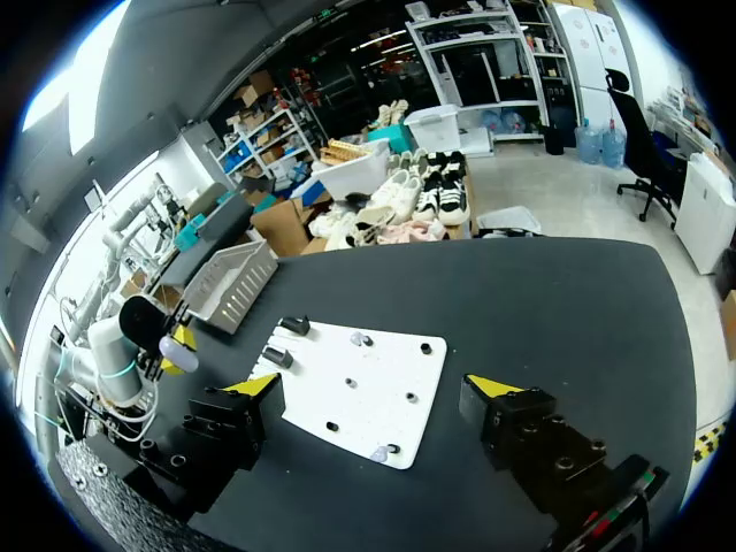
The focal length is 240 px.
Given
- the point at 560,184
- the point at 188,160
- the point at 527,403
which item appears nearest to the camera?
the point at 527,403

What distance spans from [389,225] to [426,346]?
670 mm

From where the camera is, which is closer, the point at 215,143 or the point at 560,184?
the point at 560,184

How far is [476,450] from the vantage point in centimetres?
18.4

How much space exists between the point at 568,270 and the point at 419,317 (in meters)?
0.231

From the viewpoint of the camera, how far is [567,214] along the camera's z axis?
1234 mm

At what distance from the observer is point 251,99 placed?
250.8 cm

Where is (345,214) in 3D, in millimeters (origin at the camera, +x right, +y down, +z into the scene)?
(-123, -332, 1043)

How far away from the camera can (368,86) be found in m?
2.623

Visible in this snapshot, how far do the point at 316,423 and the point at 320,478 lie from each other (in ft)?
0.242

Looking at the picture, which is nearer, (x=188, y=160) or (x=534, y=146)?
(x=534, y=146)

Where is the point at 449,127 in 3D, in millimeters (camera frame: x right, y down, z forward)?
(410, -875, 1055)

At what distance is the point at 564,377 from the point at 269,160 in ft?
14.161

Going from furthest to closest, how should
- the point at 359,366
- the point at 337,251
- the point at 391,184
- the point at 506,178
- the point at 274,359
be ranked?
the point at 506,178 > the point at 391,184 > the point at 337,251 > the point at 274,359 > the point at 359,366

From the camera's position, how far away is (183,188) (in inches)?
126.12

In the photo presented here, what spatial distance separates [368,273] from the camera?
1.399 feet

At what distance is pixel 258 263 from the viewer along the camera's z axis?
1.753 feet

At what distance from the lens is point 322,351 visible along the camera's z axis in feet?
1.111

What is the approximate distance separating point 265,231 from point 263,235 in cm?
3.7

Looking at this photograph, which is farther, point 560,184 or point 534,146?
point 534,146

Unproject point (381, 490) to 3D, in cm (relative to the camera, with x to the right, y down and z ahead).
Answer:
(0.8, 21.1, 18.9)

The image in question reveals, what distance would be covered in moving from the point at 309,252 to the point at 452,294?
2.847 feet

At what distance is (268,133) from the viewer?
290.0 cm
